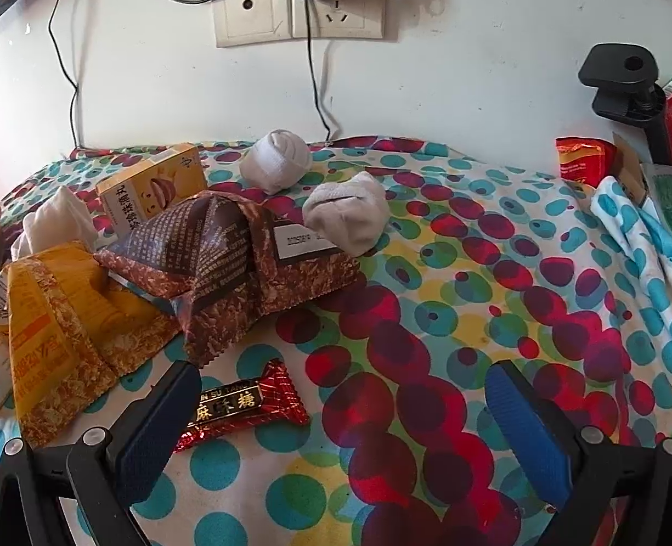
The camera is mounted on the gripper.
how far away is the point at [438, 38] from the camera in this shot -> About 24.0cm from the camera.
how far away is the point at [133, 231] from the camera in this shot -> About 15.1cm from the camera.
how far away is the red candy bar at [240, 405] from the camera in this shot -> About 12.4cm from the camera.
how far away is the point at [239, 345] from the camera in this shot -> About 16.6cm from the camera.
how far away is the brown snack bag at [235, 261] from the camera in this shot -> About 13.4cm from the camera.
